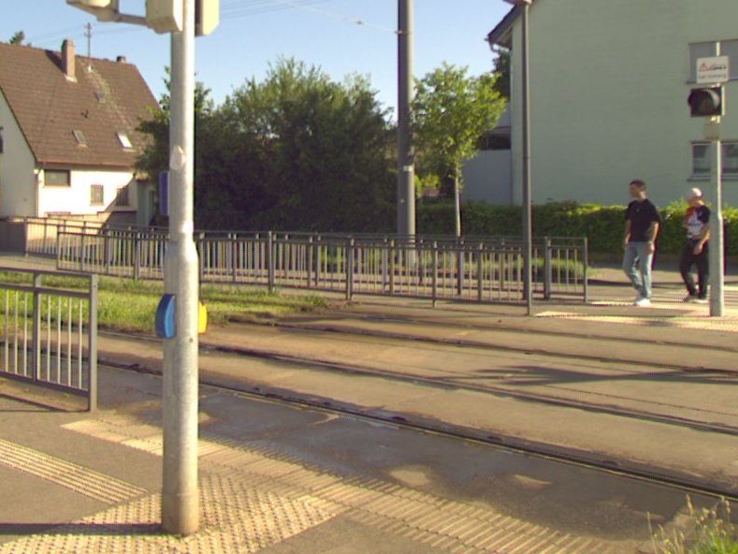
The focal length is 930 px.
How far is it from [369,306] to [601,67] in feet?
59.4

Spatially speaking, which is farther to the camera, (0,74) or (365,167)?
(0,74)

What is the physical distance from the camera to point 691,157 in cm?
2834

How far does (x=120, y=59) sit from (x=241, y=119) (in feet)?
90.3

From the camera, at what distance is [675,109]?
1118 inches

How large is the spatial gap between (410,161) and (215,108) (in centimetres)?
1108

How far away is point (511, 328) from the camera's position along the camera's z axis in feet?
38.3

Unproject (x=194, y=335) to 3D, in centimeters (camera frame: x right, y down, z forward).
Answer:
(-199, 65, 1053)

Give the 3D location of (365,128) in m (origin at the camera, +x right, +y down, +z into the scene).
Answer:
(-0.15, -4.32, 28.07)

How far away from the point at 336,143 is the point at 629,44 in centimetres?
913

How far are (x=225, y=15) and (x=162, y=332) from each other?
691cm

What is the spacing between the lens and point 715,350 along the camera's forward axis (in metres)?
9.98

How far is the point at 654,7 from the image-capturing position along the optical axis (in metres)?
28.4

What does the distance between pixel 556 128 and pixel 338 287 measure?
14826 mm

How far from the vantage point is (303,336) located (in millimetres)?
10561

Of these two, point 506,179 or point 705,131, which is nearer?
point 705,131

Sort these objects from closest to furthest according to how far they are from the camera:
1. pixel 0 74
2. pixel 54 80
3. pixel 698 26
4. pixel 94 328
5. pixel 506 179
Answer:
pixel 94 328 < pixel 698 26 < pixel 506 179 < pixel 0 74 < pixel 54 80

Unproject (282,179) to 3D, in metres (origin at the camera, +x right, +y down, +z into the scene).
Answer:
(-2.79, -2.99, 29.31)

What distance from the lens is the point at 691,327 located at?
12002mm

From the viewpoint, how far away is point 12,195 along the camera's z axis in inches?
1729

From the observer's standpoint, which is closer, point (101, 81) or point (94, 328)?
point (94, 328)

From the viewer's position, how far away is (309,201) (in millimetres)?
28694

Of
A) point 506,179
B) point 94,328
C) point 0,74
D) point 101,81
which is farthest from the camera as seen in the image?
point 101,81
